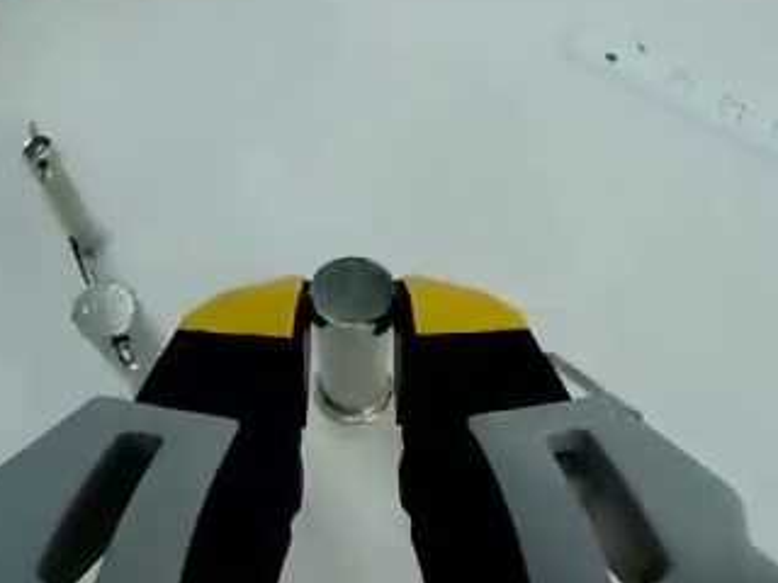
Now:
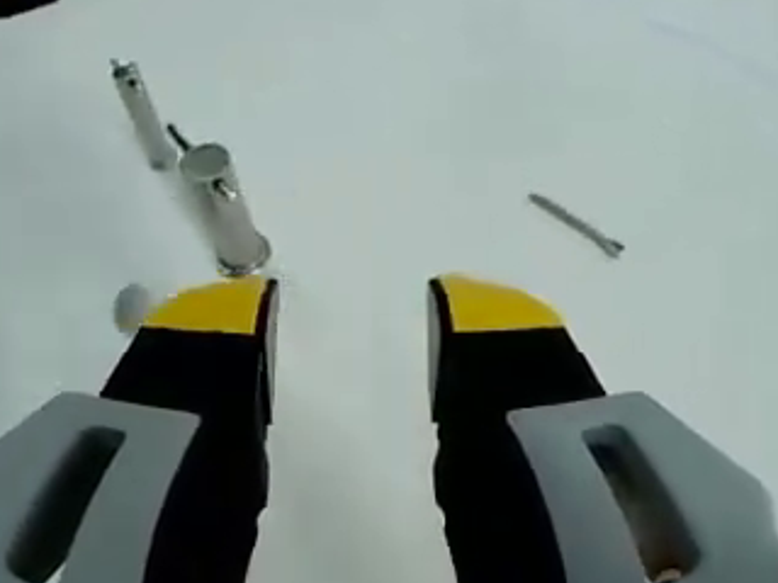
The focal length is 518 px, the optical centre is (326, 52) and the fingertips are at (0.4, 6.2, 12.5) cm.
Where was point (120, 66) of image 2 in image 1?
[35, 139]
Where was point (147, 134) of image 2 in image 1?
[64, 210]
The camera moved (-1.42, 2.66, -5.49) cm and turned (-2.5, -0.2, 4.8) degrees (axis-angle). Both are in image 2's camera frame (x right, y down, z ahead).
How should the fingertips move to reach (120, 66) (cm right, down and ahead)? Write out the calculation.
Match in image 1: (35, 139)
Lens distortion: too large to triangulate
Estimated depth ≈ 23.3 cm
Right of the camera ≈ -9.9 cm
Down from the camera ≈ 0.7 cm
From the fingertips = (right, down, depth) - fingertips = (-9.9, 0.7, 23.3) - (0.4, 6.2, 12.5) = (-10.3, -5.5, 10.8) cm
Would closing now pinch that exact spot? no
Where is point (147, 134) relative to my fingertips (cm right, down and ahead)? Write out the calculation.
Match in image 1: (64, 210)
Lens distortion: too large to triangulate
Estimated depth ≈ 25.1 cm
Right of the camera ≈ -9.2 cm
Down from the camera ≈ 4.2 cm
From the fingertips = (right, down, depth) - fingertips = (-9.2, 4.2, 25.1) - (0.4, 6.2, 12.5) = (-9.6, -2.0, 12.6) cm
Would closing now pinch that exact spot? no
